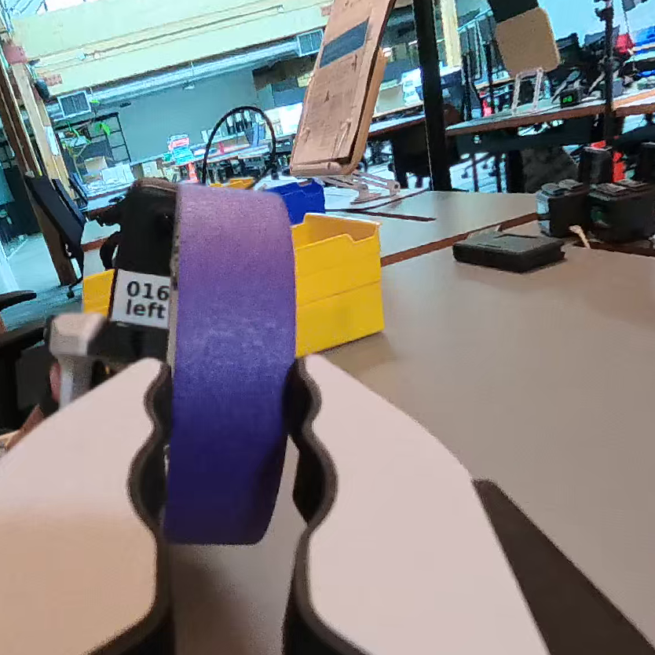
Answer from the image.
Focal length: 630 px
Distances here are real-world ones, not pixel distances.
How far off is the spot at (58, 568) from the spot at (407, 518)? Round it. 5 cm
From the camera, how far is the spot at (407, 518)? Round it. 9 cm
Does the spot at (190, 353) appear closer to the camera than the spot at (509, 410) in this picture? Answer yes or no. yes
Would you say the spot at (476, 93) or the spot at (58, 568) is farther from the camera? the spot at (476, 93)
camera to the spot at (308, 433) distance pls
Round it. 10 cm
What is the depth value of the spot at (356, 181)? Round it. 147 cm
